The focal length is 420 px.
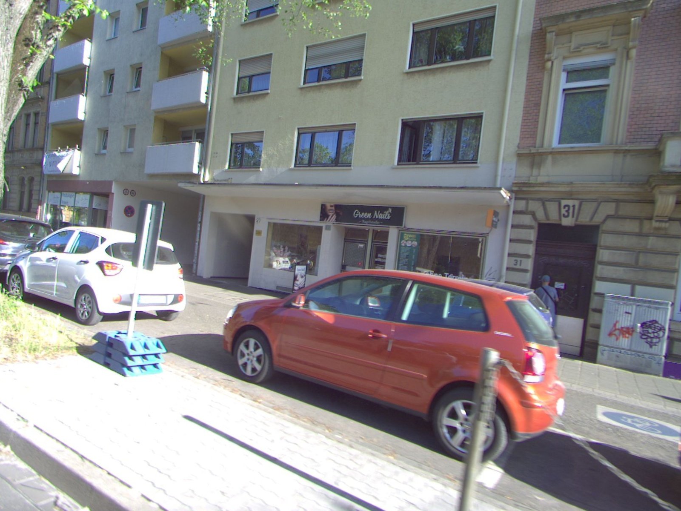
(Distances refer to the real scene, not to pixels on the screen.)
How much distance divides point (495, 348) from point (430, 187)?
24.9 ft

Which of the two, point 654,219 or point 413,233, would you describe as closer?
point 654,219

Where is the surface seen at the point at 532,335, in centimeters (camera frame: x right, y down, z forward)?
(160, 65, 357)

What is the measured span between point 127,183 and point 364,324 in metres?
20.3

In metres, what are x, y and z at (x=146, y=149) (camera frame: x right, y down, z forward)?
(-8.79, -4.63, 18.78)

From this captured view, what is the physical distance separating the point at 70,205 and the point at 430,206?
66.0ft

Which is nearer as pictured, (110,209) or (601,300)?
(601,300)

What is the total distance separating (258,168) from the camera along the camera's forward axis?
15650mm

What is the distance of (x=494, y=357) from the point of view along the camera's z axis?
3.54 meters

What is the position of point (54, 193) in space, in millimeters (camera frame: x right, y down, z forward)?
(-16585, -3458, 23677)

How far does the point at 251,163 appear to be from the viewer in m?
16.5

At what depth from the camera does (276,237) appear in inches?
638

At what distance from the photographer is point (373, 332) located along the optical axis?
4.03 m

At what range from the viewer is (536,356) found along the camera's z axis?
3415 millimetres

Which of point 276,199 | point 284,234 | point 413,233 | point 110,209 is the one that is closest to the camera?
point 413,233

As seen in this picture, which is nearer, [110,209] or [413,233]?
[413,233]

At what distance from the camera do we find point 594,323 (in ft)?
32.5

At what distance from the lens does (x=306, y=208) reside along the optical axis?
1427cm

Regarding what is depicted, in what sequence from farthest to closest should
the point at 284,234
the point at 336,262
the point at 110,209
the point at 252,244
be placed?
the point at 110,209
the point at 252,244
the point at 284,234
the point at 336,262

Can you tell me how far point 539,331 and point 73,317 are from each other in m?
7.03

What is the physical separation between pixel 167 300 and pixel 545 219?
884cm

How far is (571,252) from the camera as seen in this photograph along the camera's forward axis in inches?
414

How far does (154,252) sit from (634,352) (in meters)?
9.74
